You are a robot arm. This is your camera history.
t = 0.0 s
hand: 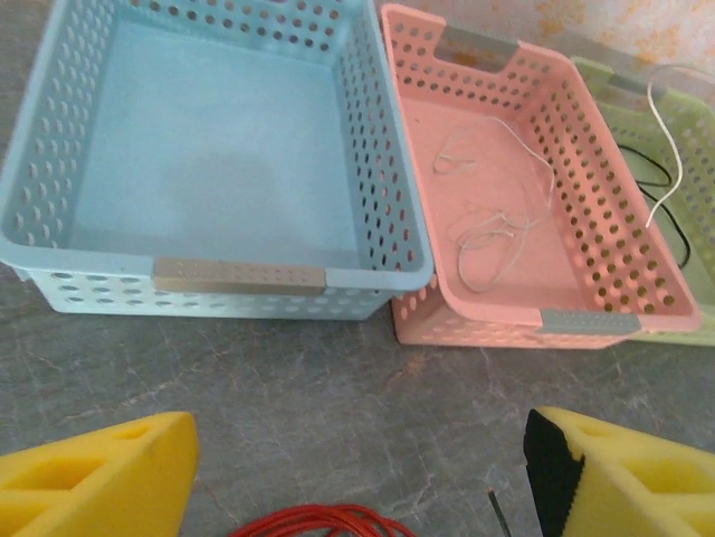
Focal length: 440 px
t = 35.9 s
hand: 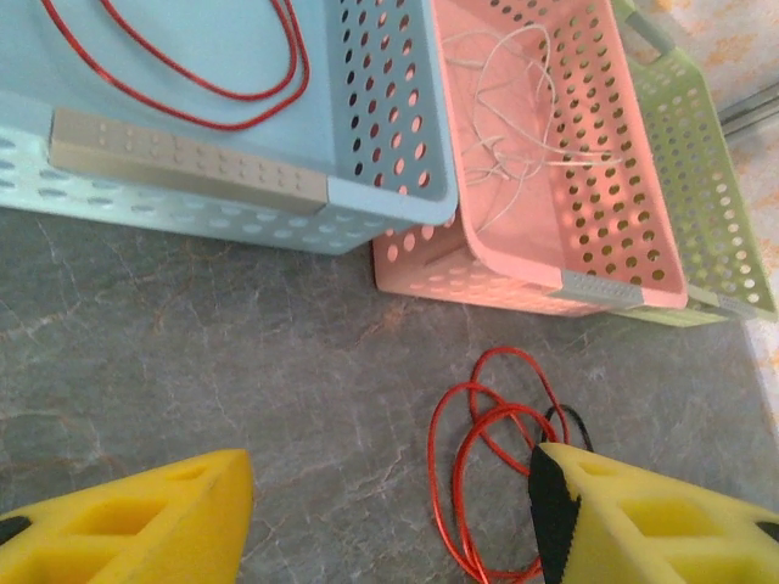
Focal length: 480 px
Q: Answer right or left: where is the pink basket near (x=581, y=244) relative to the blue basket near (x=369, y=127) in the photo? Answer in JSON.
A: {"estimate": "right"}
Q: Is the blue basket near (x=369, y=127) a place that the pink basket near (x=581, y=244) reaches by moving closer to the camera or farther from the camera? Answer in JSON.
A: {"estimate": "closer"}
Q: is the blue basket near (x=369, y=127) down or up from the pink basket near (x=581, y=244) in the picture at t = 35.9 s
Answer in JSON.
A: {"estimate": "up"}
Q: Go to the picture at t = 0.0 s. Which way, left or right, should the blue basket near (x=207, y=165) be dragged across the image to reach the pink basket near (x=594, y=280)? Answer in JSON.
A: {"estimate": "right"}
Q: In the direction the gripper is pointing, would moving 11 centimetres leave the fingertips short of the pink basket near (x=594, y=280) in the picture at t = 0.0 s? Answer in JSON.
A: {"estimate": true}
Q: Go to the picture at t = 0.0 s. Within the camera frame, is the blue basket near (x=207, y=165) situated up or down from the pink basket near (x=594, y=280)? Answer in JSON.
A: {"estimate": "up"}
